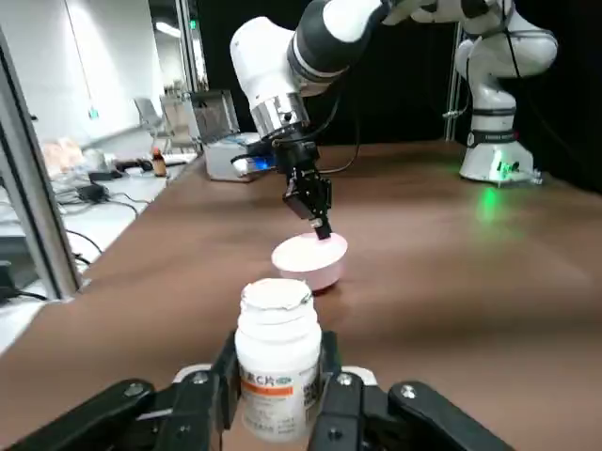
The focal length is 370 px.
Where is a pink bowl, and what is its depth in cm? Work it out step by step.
Location: (308, 258)
Opposite edges: (272, 260), (342, 263)
Apparent span = sqrt((342 - 272)^2 + (263 - 260)^2) = 70 px
Physical span ≈ 11.1 cm
Distance = focal length * physical span / apparent span = 370 * 11.1 / 70 = 58.7 cm
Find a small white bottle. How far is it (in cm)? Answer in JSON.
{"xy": [278, 333], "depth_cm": 12.3}
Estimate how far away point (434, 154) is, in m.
1.442
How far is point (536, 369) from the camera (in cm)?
40.9
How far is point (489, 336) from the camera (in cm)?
46.3
